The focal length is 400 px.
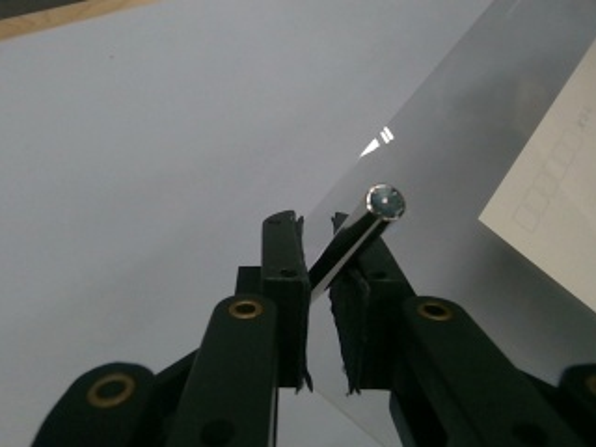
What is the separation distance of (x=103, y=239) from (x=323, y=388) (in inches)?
5.30

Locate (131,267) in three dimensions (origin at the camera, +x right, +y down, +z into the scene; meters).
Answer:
(-0.085, 0.022, 0.201)

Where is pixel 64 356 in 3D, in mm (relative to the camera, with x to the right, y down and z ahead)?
(-105, 60, 173)

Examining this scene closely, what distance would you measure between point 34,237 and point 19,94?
0.122m

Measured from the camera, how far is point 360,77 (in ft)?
1.033

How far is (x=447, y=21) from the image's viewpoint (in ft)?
1.252

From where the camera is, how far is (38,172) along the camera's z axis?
0.740ft

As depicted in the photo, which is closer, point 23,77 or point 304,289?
point 304,289

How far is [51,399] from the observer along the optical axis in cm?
16.2

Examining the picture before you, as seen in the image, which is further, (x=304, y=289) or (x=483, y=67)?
(x=483, y=67)

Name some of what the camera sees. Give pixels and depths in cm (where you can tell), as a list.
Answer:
- shiny round-ended pin (384,198): 7.9 cm
- paper (595,187)

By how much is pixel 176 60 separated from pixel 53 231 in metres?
0.163

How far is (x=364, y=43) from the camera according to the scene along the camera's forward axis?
34.3 cm

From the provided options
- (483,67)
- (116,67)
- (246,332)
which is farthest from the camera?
(483,67)

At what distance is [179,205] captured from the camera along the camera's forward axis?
22.6 centimetres

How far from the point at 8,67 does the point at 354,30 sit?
0.274 metres

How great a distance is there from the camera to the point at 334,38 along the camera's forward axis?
0.343m

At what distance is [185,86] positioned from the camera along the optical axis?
0.283 m
